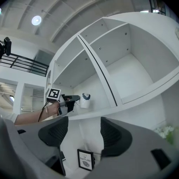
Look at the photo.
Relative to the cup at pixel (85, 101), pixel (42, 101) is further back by 2525 mm.
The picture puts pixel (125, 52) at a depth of 314 mm.
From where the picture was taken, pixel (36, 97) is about 2197 mm away.
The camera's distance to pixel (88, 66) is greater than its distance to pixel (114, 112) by 238 mm.
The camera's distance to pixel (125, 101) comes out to 121 mm.
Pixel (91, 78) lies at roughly 487 mm from the camera.
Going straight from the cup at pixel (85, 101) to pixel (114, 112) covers 214 mm.
